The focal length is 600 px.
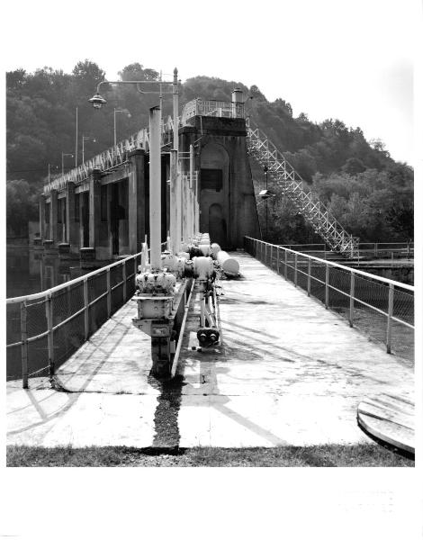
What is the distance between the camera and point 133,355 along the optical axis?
7711 millimetres

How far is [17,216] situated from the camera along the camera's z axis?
63500 mm

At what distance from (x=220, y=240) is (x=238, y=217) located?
6.49 ft

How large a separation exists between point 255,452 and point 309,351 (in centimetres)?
387

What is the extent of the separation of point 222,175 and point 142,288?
108 feet

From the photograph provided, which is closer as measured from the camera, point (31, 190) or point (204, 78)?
point (204, 78)

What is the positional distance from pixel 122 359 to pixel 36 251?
195 ft

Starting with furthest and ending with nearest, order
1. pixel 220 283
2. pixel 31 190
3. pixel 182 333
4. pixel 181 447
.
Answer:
pixel 31 190, pixel 220 283, pixel 182 333, pixel 181 447

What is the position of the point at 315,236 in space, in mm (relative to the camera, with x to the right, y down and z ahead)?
(9403, -3053, 53938)

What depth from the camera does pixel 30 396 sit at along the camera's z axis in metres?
5.82

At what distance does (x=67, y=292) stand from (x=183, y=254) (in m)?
3.16

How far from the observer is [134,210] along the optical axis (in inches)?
1346

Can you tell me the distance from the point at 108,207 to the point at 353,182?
26628 mm

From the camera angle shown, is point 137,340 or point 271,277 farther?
point 271,277

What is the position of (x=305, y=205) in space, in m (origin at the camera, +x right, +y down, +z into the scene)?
(5.70, -3.90, 36.12)

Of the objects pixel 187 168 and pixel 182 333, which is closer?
pixel 182 333

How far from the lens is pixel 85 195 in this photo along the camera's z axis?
53531 millimetres

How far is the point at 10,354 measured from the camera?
17.8m

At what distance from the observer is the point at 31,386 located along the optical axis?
20.4 feet

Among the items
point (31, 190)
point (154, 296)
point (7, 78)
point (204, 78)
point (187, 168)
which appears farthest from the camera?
point (31, 190)

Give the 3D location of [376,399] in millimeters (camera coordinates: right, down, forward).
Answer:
(1245, 974, 4496)

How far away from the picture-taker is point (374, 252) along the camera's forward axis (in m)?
35.8

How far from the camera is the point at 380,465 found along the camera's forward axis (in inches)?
166
